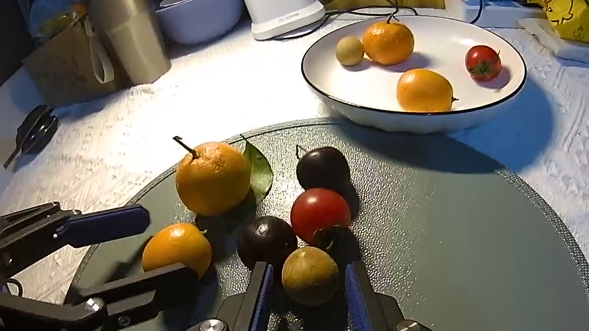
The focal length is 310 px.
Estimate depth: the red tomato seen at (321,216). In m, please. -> 0.132 meters
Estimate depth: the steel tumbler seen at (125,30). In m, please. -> 0.292 meters
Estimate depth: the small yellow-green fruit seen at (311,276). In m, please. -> 0.117 meters
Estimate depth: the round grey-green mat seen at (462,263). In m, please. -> 0.125 meters
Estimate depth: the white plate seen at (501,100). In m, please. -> 0.148 meters
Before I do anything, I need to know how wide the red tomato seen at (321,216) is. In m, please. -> 0.027 meters
